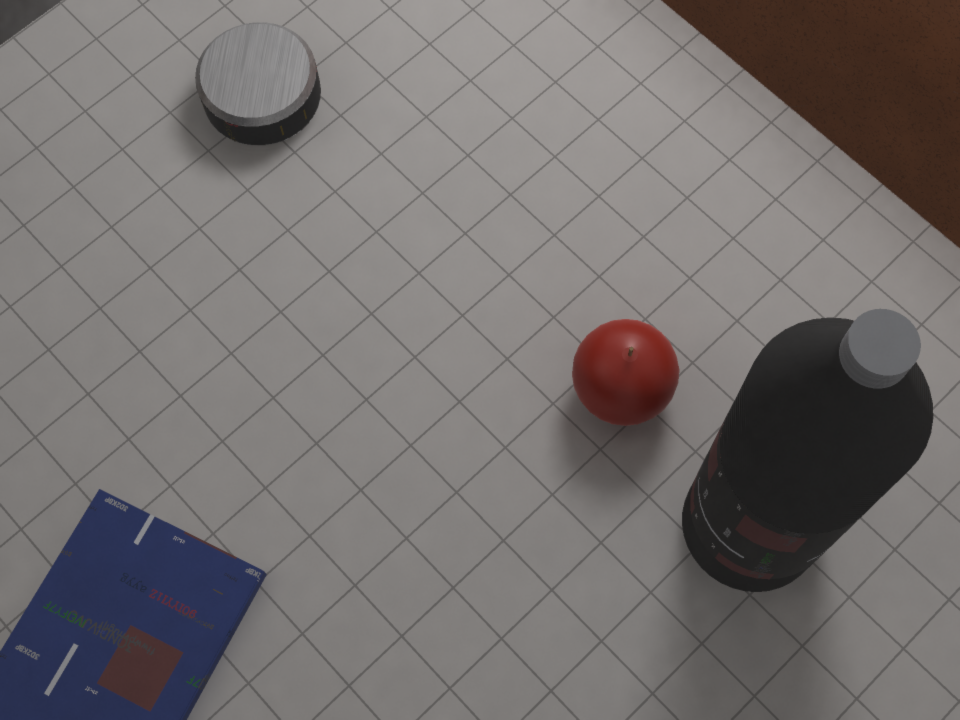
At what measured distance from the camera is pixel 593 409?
2.738 ft

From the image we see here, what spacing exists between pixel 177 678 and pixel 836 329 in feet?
1.474

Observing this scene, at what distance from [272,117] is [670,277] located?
0.295 m

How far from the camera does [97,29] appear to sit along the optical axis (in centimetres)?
98.2

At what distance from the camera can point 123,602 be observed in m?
0.818

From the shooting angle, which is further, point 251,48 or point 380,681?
point 251,48

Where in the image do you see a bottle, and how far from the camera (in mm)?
(808, 447), 599 mm

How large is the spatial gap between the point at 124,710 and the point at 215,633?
69mm

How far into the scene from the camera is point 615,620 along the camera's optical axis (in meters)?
0.822

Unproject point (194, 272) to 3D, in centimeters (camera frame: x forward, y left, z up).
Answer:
(91.0, 19.6, 6.0)

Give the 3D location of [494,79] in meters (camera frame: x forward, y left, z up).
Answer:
(0.962, -0.011, 0.204)

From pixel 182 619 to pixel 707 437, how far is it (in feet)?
1.153

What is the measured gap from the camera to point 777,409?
0.606 m

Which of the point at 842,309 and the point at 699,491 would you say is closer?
the point at 699,491

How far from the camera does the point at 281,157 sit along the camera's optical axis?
37.06 inches

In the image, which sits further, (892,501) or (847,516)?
(892,501)

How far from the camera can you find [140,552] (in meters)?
0.829

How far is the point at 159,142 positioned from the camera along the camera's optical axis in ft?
3.107
